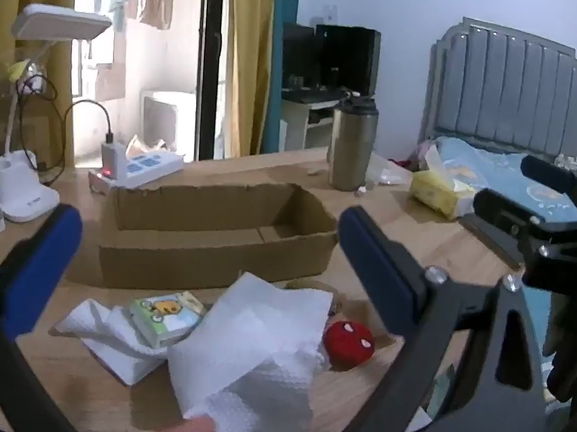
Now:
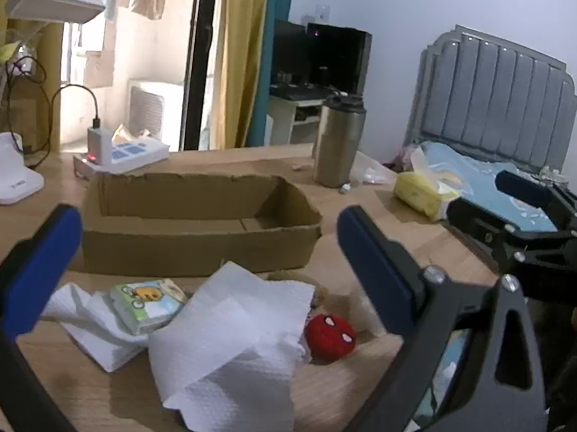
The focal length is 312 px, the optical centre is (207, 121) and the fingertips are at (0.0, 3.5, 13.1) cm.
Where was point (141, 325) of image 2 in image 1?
[160, 339]
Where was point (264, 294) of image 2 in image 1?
[282, 303]
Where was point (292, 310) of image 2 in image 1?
[310, 318]
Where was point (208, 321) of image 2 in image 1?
[227, 332]
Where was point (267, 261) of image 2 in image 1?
[285, 269]
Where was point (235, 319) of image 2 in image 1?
[253, 330]
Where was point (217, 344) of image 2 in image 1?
[235, 355]
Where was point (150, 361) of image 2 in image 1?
[170, 374]
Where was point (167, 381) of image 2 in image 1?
[187, 393]
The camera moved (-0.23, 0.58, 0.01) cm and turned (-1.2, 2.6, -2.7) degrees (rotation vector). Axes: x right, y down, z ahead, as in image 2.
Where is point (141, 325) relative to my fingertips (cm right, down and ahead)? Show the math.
Same point in image 1: (160, 339)
Lens distortion: too large to triangulate
Depth: about 20.7 cm
Right of the camera: about -5.3 cm
Down from the camera: about 16.5 cm
Offset = (right, down, depth) - fingertips = (-5.3, 16.5, 20.7) - (0.0, 3.5, 13.1) = (-5.3, 13.0, 7.6) cm
Between the fingers? no
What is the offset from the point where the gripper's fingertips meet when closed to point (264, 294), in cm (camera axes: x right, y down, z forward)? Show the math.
Same point in image 1: (282, 303)
Lens distortion: too large to triangulate
Depth: about 22.7 cm
Right of the camera: about 4.7 cm
Down from the camera: about 14.4 cm
Offset = (right, down, depth) - fingertips = (4.7, 14.4, 22.7) - (0.0, 3.5, 13.1) = (4.7, 10.9, 9.6) cm
Between the fingers? no
